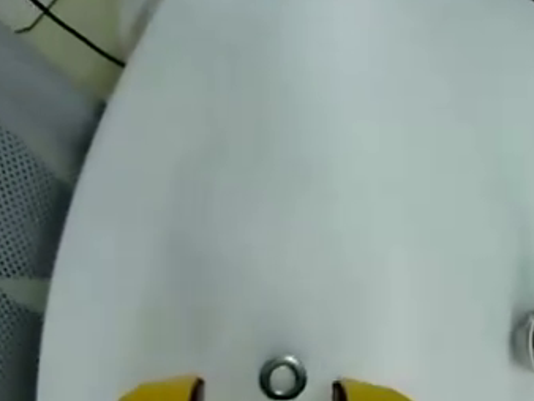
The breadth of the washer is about 19 millimeters.
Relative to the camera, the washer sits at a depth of 126 millimeters.
